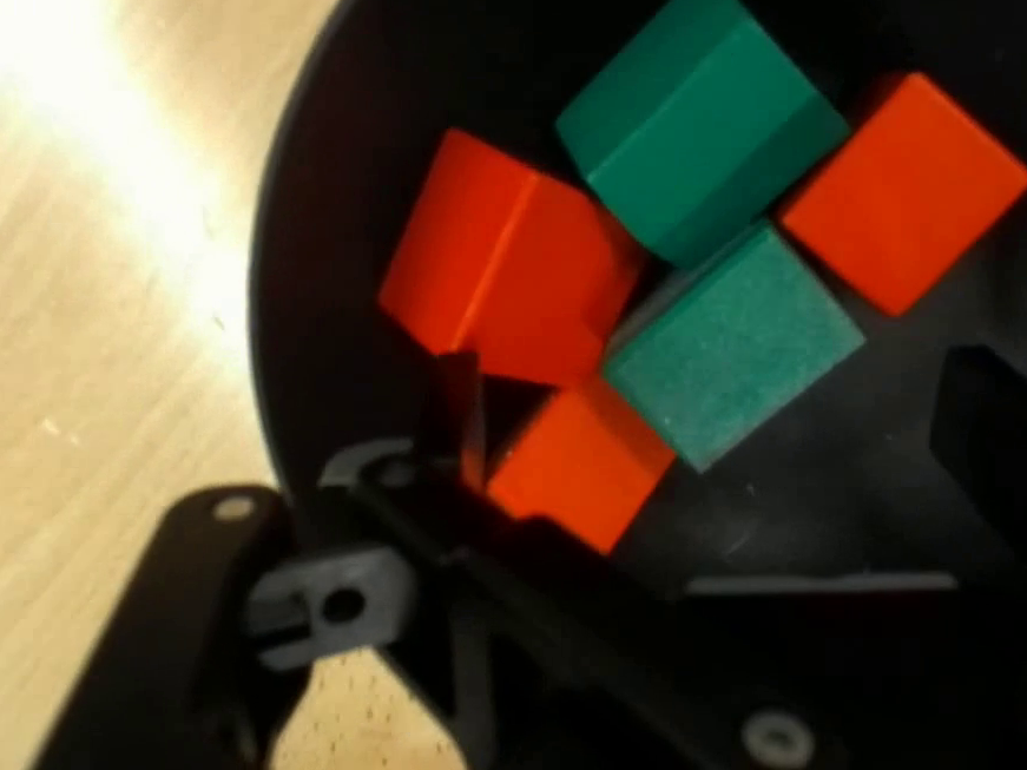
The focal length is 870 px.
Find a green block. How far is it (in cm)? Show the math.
Location: (698, 125)
Edges: (604, 203), (780, 48)
Span in pixels = √((780 − 604)² + (203 − 48)²) = 235 px
Actual span ≈ 3.6 cm
Distance from the camera = focal length × actual span ÷ span in pixels = 870 × 3.6 ÷ 235 = 13.3 cm
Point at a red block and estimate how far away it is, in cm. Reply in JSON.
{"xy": [509, 282], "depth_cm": 14.6}
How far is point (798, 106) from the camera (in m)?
0.139
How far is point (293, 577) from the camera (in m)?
0.106
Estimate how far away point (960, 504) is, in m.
0.187
